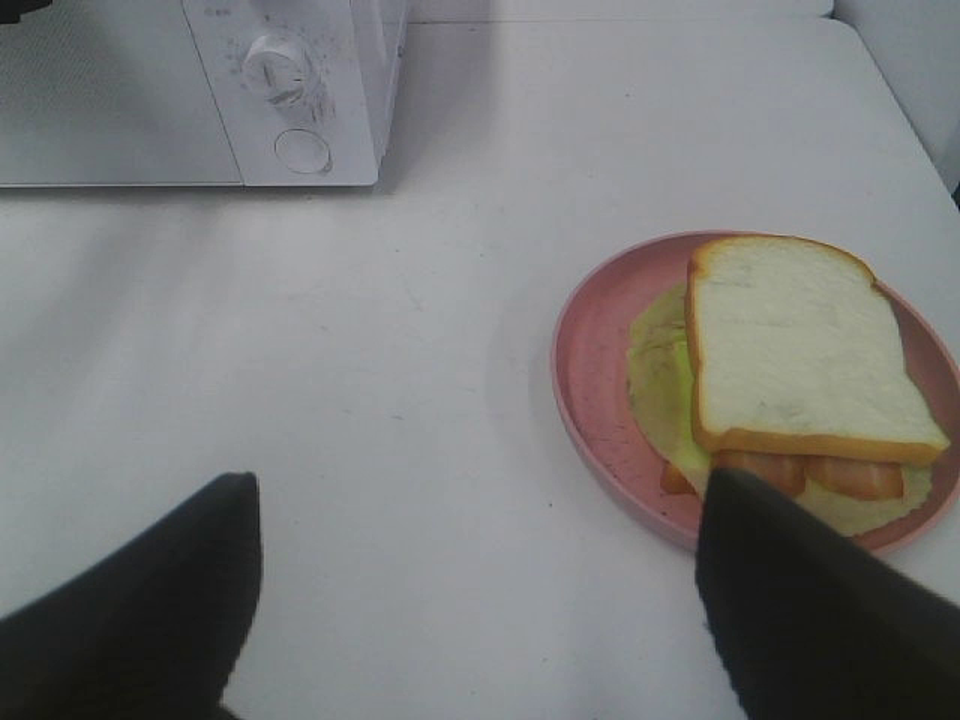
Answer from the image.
Which direction, left or right in the image, do you nudge the round door button seen at (x=302, y=150) to move it nearer the sandwich?
=> right
If the camera were pointing due south, would the round door button seen at (x=302, y=150) be east or west of the sandwich?
=> east
Which vertical line of a 3x3 composition grid lies farther from the microwave seen at (x=125, y=90): right or left?
=> right
